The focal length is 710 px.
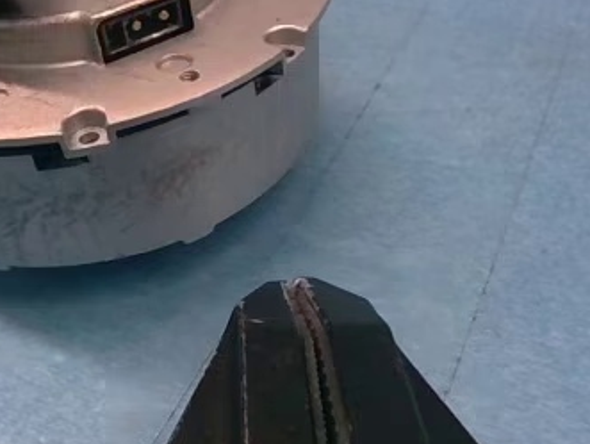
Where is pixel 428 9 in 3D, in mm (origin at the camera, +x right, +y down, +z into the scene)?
(40, -64, 218)

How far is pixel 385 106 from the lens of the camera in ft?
0.592

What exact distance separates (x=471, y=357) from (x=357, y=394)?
61 millimetres

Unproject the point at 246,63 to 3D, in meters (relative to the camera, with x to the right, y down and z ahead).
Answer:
(-0.008, -0.026, 0.117)

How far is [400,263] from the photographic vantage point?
0.464 ft

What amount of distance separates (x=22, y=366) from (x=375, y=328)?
70 mm

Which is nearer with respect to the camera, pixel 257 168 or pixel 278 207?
pixel 257 168

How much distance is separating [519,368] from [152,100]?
0.249 ft

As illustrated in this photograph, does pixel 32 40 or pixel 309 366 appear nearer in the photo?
pixel 309 366

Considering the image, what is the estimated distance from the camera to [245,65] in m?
0.117

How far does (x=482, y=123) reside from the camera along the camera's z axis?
0.174m

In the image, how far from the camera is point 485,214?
0.495 feet

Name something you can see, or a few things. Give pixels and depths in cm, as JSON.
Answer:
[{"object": "motor housing", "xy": [114, 179], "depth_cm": 11.5}]

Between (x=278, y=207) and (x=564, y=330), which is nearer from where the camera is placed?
(x=564, y=330)

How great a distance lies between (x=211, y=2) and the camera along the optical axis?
13.1 cm

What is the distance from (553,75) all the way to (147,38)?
115 millimetres

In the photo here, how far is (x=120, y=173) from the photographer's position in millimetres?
114

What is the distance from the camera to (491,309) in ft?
0.437
